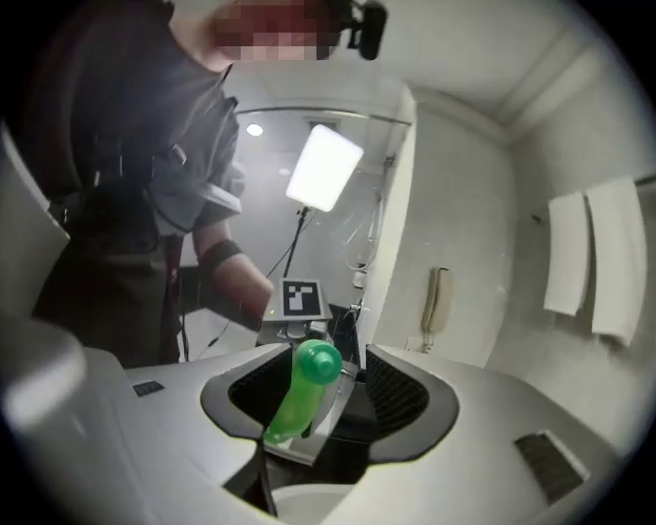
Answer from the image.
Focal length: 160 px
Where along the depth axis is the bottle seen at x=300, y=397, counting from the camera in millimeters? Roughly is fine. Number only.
120
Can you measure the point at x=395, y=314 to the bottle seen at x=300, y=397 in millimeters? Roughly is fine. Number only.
468
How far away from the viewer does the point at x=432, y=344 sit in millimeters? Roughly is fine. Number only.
456
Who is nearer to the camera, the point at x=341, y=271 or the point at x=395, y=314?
point at x=395, y=314
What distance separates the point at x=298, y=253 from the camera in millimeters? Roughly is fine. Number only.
1275
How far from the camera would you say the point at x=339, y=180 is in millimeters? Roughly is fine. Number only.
807
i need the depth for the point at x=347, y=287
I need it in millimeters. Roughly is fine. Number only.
1226
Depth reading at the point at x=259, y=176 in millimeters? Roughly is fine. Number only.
1327
